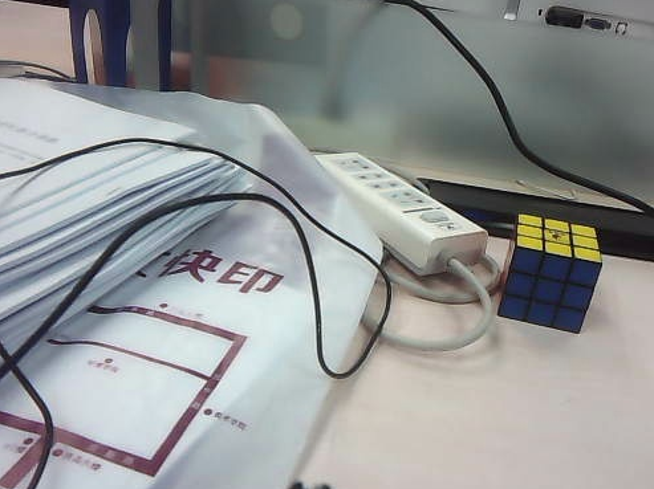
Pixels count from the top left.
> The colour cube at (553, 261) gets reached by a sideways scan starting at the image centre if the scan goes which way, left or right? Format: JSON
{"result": "right"}
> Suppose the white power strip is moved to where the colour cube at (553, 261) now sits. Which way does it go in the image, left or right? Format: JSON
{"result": "right"}
